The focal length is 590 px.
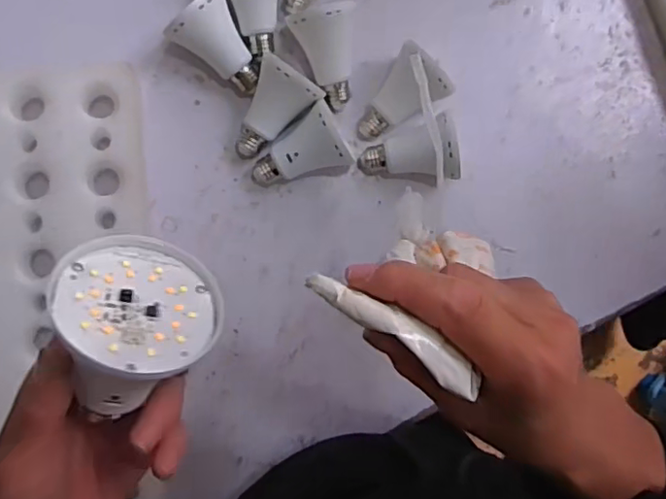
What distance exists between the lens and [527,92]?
0.598 m

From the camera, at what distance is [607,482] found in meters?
0.262

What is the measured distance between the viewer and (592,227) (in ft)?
2.000

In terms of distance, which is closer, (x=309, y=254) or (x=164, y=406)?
(x=164, y=406)

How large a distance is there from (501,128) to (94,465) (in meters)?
0.480

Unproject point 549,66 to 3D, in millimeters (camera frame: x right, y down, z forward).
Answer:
(221, -186, 599)

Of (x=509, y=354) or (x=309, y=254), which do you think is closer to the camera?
(x=509, y=354)

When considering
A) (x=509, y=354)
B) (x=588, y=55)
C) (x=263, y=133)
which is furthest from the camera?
(x=588, y=55)

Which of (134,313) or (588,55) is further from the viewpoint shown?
(588,55)

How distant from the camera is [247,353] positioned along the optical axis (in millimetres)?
564

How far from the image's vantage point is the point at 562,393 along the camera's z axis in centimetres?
21.5

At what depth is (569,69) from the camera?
1.975ft

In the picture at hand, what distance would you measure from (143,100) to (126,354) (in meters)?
0.394

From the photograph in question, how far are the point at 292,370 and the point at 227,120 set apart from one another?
248mm

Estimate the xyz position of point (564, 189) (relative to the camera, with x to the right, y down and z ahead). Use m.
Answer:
(0.239, -0.061, 0.606)

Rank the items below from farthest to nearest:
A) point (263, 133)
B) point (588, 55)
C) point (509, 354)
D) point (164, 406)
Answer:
point (588, 55)
point (263, 133)
point (164, 406)
point (509, 354)

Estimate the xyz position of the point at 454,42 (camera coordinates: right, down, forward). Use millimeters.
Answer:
(122, -208, 590)

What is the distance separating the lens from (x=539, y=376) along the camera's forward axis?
0.213 m

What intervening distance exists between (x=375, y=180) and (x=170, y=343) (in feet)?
1.235

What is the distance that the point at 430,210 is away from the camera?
56.6 centimetres

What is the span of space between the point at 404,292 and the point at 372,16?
1.438 ft

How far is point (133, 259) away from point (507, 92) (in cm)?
46.6

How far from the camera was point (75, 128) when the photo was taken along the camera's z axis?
0.515 meters
